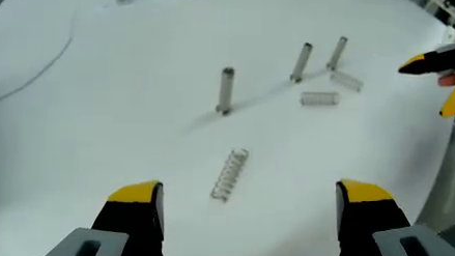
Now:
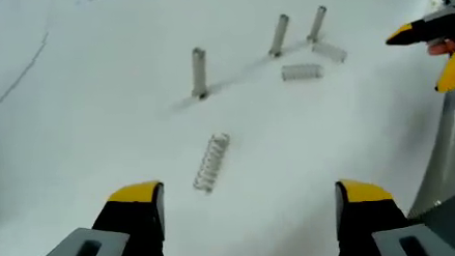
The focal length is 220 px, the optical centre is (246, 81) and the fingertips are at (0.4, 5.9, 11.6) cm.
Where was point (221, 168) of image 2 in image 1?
[238, 181]
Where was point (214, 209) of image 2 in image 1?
[229, 218]
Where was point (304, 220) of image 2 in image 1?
[311, 233]
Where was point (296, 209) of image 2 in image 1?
[306, 223]
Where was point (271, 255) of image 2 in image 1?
out of view
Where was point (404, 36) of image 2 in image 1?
[416, 66]
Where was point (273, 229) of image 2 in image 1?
[281, 240]
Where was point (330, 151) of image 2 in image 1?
[339, 173]
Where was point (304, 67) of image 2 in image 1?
[322, 95]
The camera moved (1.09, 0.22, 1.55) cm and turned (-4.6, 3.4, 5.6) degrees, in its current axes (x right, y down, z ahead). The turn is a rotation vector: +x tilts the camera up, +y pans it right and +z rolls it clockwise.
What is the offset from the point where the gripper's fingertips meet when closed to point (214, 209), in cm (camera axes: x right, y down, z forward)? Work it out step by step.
Same point in image 1: (229, 218)
Lens distortion: too large to triangulate
Depth by eye ~ 14.8 cm
Right of the camera ~ -2.5 cm
Down from the camera ~ 9.9 cm
From the fingertips = (right, down, depth) - fingertips = (-2.5, 9.9, 14.8) - (0.4, 5.9, 11.6) = (-2.9, 4.0, 3.2) cm
Would the fingertips close on that exact spot? no
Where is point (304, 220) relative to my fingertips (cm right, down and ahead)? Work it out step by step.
Same point in image 1: (311, 233)
Lens distortion: too large to triangulate
Depth by eye ~ 14.8 cm
Right of the camera ~ 4.7 cm
Down from the camera ~ 11.2 cm
From the fingertips = (right, down, depth) - fingertips = (4.7, 11.2, 14.8) - (0.4, 5.9, 11.6) = (4.3, 5.3, 3.2) cm
Would the fingertips close on that exact spot? no
